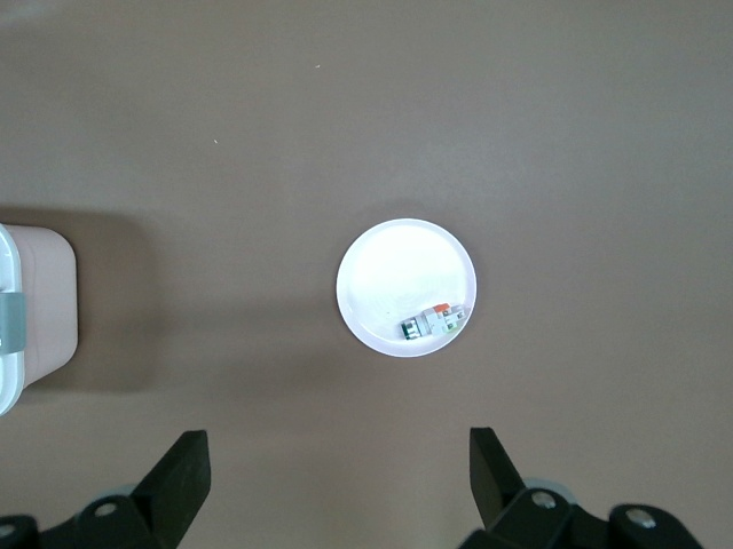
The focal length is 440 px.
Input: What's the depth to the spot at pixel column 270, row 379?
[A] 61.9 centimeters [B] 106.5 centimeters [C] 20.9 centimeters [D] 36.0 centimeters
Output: A
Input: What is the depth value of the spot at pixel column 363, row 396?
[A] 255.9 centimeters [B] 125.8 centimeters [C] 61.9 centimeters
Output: C
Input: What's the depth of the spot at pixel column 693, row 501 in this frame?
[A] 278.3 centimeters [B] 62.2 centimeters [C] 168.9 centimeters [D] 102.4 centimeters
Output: B
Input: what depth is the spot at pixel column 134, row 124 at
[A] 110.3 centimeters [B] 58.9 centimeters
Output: B
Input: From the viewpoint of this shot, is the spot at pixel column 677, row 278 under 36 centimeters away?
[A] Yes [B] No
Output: B
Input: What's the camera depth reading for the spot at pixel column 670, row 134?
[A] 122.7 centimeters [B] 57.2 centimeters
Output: B
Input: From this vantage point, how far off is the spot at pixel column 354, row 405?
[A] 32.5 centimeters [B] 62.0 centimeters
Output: B
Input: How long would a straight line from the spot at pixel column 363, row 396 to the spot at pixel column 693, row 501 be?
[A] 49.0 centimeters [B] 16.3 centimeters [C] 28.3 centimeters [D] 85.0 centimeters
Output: A
